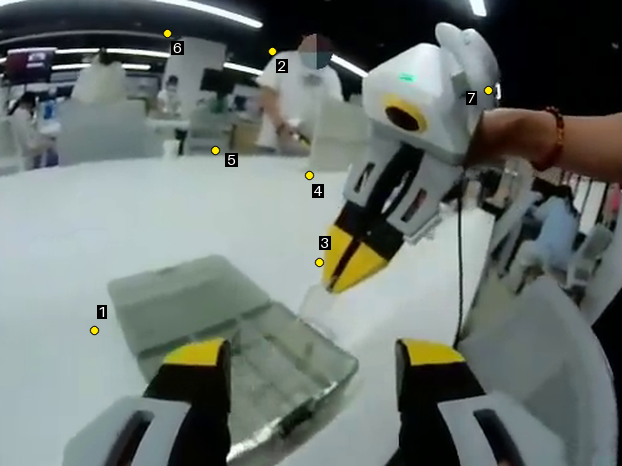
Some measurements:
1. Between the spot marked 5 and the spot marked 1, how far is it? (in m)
3.12 m
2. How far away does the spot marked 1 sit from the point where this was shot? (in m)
0.21 m
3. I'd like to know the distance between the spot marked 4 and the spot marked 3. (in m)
0.77 m
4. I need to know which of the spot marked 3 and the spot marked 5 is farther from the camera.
The spot marked 5
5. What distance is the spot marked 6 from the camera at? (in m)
3.29 m
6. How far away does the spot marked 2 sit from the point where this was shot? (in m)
4.15 m
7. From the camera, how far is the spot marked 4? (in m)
1.18 m
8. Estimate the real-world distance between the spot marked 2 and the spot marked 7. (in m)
5.32 m
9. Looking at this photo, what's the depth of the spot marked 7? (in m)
0.10 m
